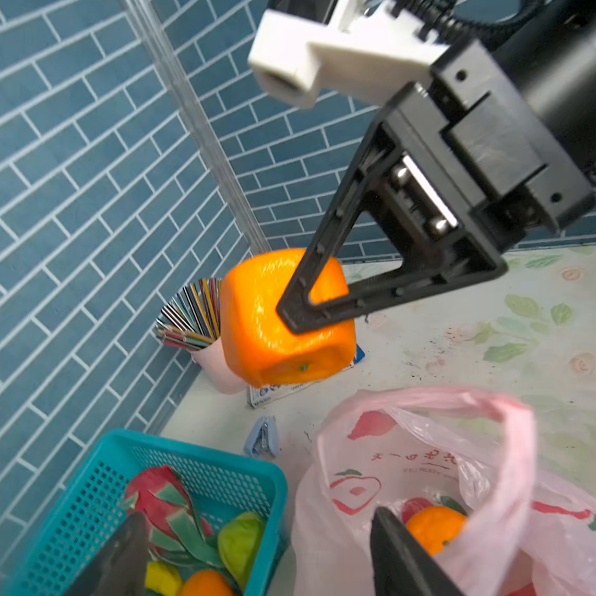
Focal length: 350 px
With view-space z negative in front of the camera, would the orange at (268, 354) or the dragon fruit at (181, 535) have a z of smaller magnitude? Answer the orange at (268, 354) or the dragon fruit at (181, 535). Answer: the orange
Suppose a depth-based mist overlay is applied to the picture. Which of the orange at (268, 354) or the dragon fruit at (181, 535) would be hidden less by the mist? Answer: the orange
